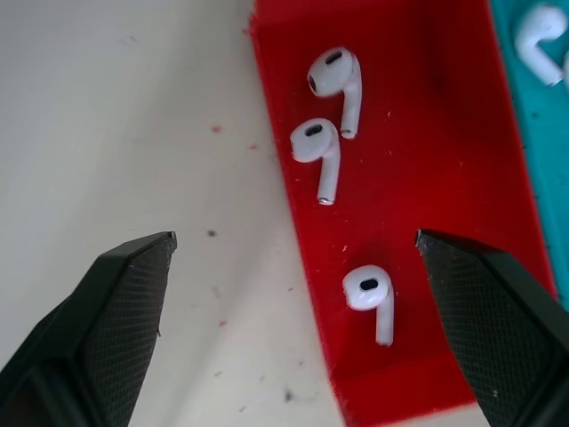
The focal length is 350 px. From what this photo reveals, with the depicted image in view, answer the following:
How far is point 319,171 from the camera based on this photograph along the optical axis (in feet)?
0.504

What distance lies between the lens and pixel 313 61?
15.1cm

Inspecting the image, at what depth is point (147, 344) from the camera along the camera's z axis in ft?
0.269

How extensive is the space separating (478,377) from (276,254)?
9.6cm

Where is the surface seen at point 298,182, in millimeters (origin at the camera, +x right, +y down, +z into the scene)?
(8, -13, 154)

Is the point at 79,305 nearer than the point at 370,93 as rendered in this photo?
Yes

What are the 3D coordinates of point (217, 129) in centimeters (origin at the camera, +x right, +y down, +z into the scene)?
(-2.9, -3.8, 15.8)

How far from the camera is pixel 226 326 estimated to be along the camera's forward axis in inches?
6.14

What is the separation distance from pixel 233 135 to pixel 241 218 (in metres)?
0.037

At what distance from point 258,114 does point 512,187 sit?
0.351ft

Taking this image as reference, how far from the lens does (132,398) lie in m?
0.074

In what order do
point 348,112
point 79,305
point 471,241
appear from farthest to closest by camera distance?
point 348,112, point 471,241, point 79,305

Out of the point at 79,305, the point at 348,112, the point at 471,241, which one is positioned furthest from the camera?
the point at 348,112

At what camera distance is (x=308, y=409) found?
159 millimetres

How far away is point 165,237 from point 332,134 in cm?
7.8

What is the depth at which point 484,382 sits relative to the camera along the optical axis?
7.3 centimetres

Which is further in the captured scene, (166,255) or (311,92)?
(311,92)

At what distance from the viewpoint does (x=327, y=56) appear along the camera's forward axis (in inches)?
5.52

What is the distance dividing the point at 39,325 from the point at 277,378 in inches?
4.68

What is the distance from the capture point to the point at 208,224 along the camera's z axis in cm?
15.6

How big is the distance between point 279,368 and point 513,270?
0.115 meters

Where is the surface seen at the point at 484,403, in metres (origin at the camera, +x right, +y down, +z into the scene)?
(0.042, 0.040, 0.073)

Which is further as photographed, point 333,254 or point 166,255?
point 333,254
